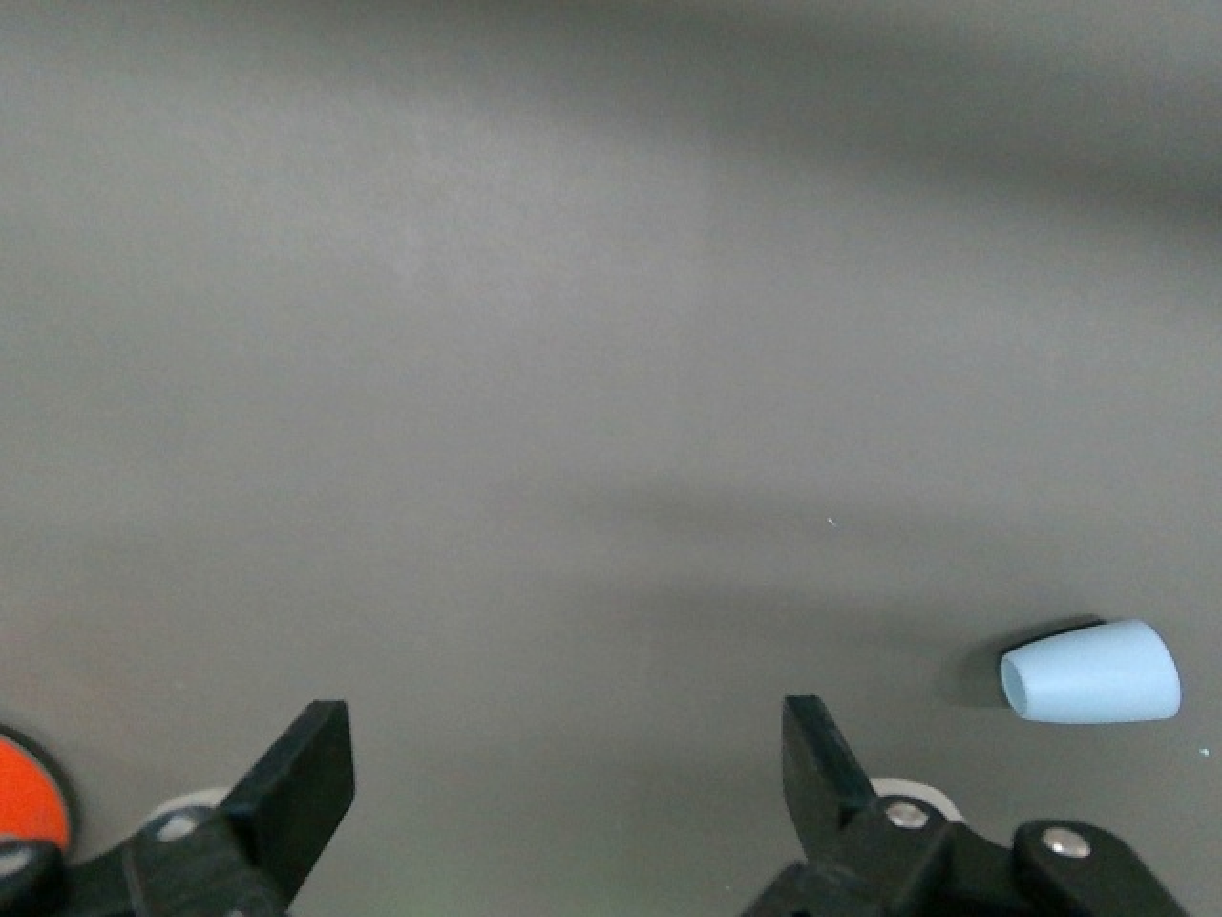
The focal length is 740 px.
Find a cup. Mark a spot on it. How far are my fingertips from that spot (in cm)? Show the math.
Where the fingertips would meet: pixel (570, 746), depth ~ 16.4 cm
Cup: pixel (1104, 673), depth ~ 57.3 cm
Ahead = object depth - fingertip depth = 57.3 - 16.4 = 40.9 cm
Right of the fingertips ~ 39.1 cm
Down from the fingertips ~ 9.9 cm
Straight-line distance = sqrt(ahead**2 + right**2 + down**2) = sqrt(40.9**2 + 39.1**2 + 9.9**2) = 57.4 cm
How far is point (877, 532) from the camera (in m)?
0.60
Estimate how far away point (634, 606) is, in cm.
60.4
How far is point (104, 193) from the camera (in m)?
0.53
